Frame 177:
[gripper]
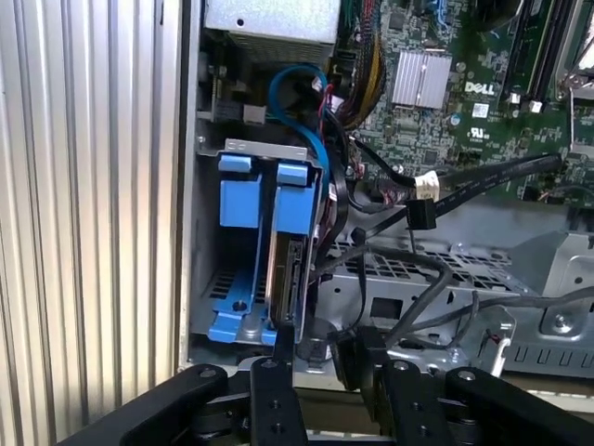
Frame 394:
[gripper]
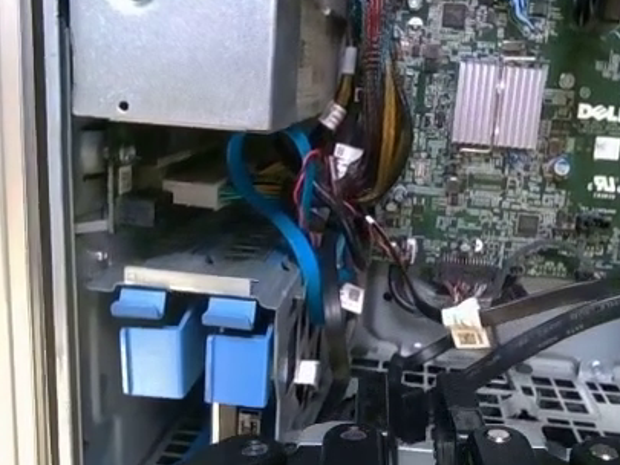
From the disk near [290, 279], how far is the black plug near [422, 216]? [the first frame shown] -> 9.3 centimeters
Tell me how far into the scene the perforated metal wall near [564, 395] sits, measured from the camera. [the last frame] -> 32.5 centimeters
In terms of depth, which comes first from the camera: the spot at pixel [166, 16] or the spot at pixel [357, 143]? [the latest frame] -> The spot at pixel [166, 16]
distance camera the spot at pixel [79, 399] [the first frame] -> 42.3 centimeters
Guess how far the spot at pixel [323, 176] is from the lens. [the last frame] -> 26.0 centimeters
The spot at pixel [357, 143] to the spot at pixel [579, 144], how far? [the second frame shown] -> 11.6 centimeters
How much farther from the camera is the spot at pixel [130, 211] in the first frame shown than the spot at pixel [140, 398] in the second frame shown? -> 8.7 centimeters
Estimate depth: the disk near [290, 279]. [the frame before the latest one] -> 22.3 centimeters
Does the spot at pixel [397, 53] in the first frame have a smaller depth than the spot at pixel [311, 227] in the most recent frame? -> No
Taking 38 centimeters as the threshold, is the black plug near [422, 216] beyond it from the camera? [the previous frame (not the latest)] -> No
